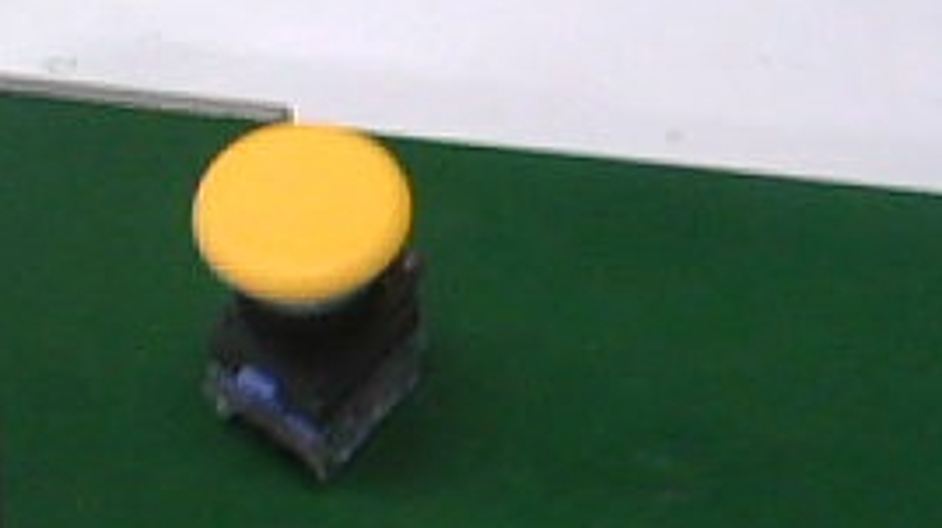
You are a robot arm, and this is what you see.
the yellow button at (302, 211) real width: 3.8 cm.
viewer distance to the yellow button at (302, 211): 30.7 cm.
